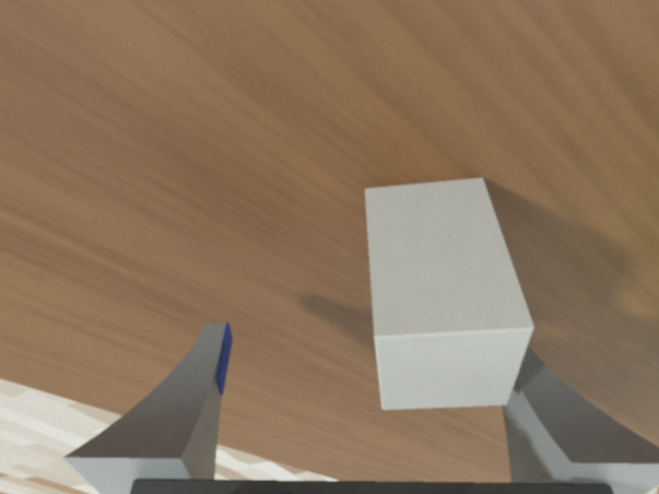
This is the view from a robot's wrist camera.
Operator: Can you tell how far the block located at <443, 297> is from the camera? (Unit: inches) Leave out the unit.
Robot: 3.6
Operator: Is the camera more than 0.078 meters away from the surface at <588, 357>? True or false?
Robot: True.
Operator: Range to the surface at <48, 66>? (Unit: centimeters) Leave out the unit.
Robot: 9.6
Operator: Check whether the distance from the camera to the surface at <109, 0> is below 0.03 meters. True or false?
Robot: False.
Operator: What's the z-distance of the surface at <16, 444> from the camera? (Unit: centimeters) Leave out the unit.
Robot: 25.6
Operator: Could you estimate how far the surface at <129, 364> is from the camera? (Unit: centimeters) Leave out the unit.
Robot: 18.8
